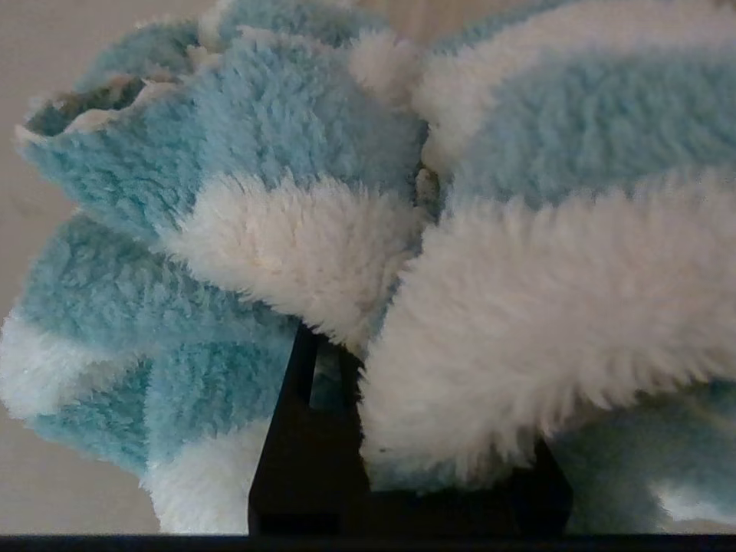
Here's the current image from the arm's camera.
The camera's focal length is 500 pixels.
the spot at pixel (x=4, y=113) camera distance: 21.8 cm
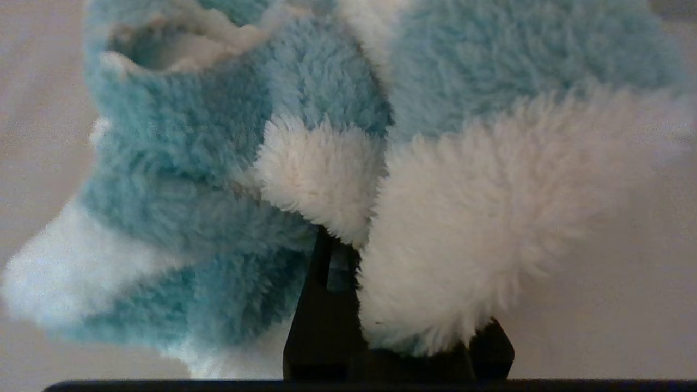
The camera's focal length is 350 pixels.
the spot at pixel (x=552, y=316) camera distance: 14.0 cm
